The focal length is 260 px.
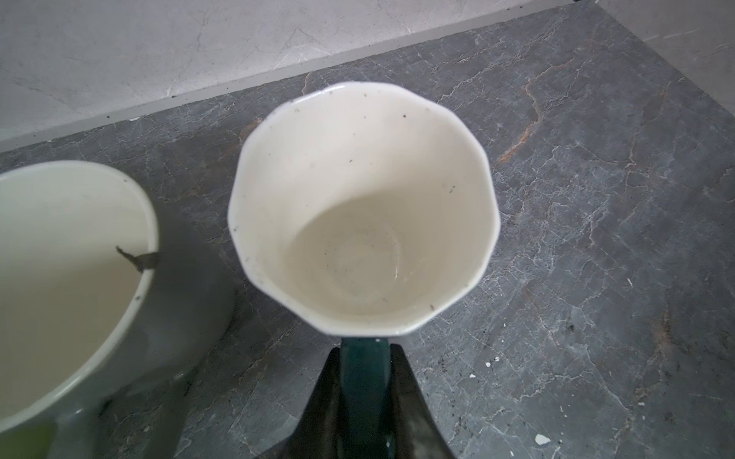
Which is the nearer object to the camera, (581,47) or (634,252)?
(634,252)

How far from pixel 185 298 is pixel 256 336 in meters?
0.084

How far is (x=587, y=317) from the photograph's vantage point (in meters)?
0.190

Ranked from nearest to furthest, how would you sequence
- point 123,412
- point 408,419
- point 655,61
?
point 408,419 < point 123,412 < point 655,61

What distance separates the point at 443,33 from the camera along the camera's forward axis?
1.051 feet

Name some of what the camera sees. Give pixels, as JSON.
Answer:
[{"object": "teal mug", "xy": [364, 207]}]

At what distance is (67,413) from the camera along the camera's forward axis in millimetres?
75

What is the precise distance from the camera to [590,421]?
0.540ft

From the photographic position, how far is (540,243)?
21.1 centimetres

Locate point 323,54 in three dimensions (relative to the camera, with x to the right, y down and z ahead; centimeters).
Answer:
(-5.1, -17.7, 29.8)

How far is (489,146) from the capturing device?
0.248 m

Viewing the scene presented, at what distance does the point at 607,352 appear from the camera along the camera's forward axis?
182 mm

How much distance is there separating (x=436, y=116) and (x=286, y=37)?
25.5 centimetres

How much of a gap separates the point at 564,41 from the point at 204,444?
50.7 centimetres

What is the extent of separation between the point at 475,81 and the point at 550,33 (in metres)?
0.148

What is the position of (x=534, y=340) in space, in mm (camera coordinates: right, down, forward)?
(118, 82, 181)

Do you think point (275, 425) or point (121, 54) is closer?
point (275, 425)

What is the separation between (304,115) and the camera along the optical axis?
92 millimetres
